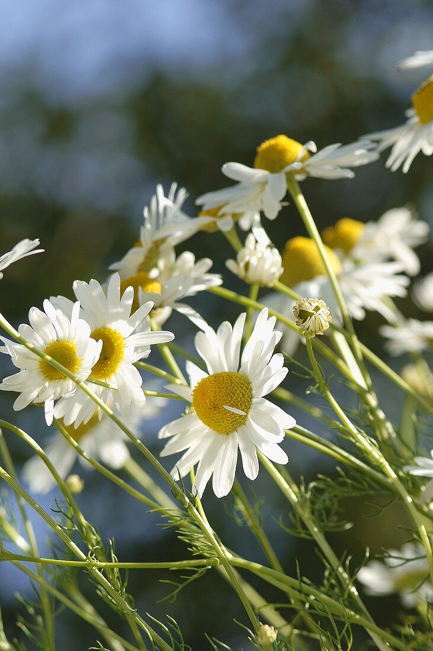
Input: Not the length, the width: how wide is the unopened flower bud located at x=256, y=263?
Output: 0.011 m
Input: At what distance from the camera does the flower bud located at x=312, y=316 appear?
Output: 0.188 m
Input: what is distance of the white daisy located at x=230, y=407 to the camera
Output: 0.196 m
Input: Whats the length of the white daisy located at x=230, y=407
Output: 0.037 m
